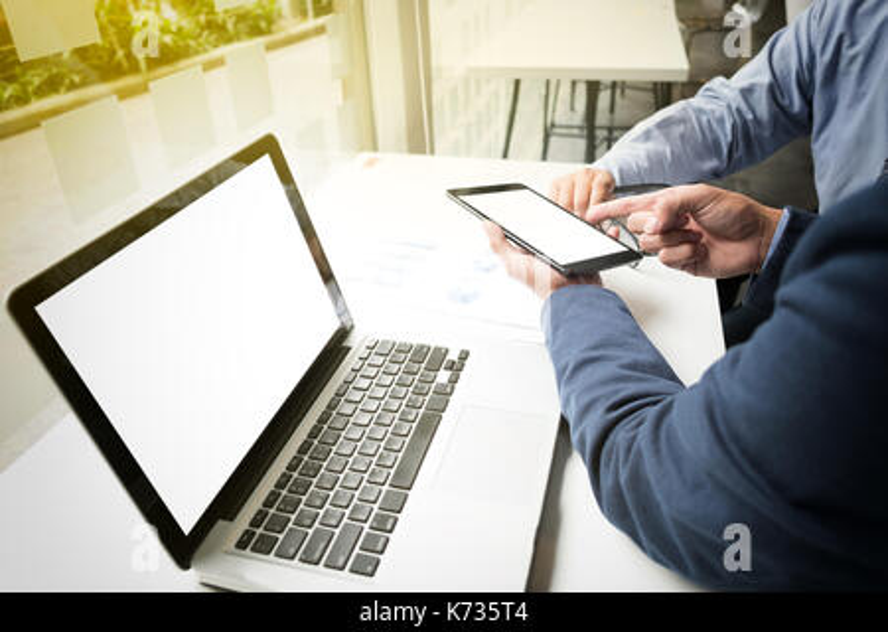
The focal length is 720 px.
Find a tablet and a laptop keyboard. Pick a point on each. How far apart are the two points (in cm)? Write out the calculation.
Tablet: pixel (545, 228), depth: about 75.5 cm
Laptop keyboard: pixel (358, 461), depth: about 54.5 cm
Gap in the image plane: about 26.5 cm
Depth gap = 75.5 - 54.5 = 21.0 cm
Distance = sqrt(gap in the image plane^2 + depth gap^2) = sqrt(26.5^2 + 21.0^2) = 33.8 cm
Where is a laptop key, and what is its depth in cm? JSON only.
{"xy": [415, 451], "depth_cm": 55.4}
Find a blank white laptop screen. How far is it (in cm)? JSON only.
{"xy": [200, 334], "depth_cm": 52.9}
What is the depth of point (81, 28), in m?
0.613
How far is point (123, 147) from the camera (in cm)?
67.4
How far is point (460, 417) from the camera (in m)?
0.587
